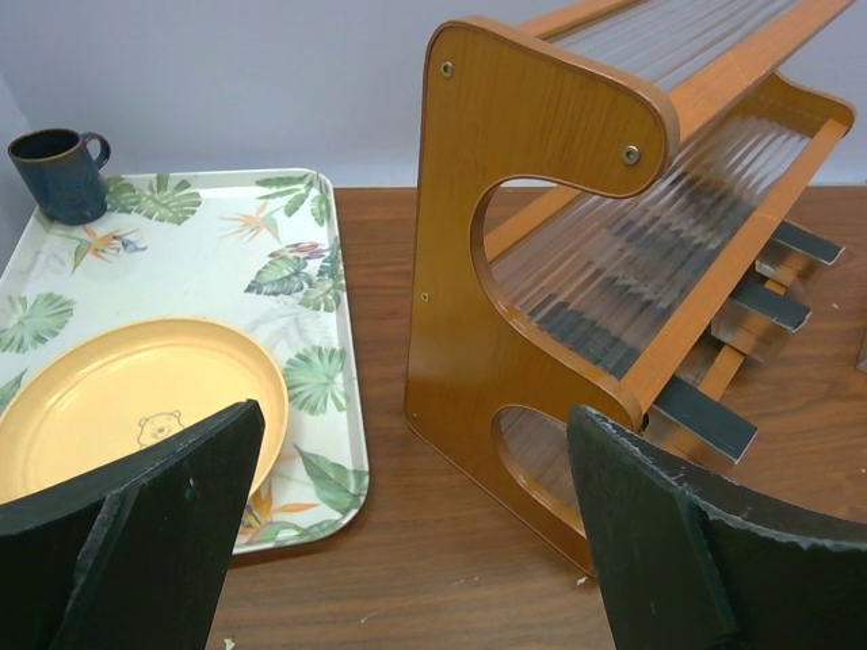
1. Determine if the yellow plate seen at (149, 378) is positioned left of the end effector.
yep
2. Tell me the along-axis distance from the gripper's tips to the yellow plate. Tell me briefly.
Something like 17.5 centimeters.
